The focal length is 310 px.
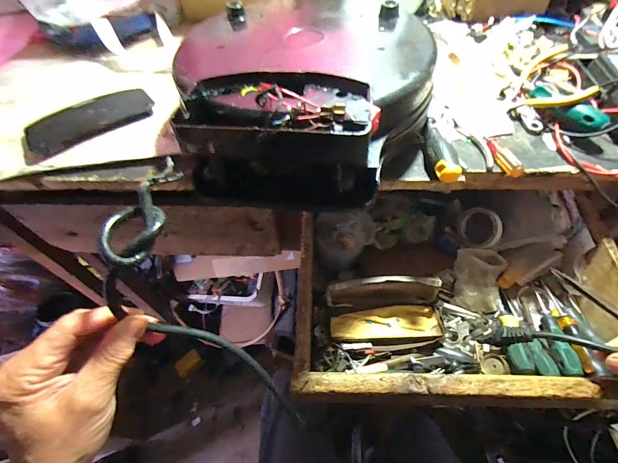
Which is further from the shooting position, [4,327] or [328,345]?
[4,327]

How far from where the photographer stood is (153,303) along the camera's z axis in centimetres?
87.8

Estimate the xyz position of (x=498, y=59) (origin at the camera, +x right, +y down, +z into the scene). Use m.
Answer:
(0.271, -0.245, 0.447)

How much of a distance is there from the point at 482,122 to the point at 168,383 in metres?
1.074

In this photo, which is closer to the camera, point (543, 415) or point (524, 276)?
point (524, 276)

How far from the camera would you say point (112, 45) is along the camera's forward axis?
518 mm

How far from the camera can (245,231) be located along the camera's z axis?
488mm

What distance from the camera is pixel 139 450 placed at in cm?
86.2

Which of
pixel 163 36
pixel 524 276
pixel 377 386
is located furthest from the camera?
pixel 163 36

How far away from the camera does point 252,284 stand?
87.3 cm

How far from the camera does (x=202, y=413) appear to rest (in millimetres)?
944

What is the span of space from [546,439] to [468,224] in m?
0.663

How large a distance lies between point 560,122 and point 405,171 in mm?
205

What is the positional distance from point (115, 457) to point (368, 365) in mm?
836

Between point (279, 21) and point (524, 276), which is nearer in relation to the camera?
point (279, 21)

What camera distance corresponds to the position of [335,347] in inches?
16.20

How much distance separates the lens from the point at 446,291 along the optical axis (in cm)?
47.6

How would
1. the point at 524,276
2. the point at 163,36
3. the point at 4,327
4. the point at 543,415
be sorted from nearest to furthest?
1. the point at 524,276
2. the point at 163,36
3. the point at 543,415
4. the point at 4,327

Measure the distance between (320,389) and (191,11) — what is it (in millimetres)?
718

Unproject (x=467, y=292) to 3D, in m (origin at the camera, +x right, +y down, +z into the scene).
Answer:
(0.226, 0.088, 0.448)

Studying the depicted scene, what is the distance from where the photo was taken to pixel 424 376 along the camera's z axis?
12.72 inches

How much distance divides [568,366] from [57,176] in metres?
0.663

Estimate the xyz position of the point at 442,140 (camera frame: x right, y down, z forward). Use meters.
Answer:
(0.150, -0.102, 0.352)
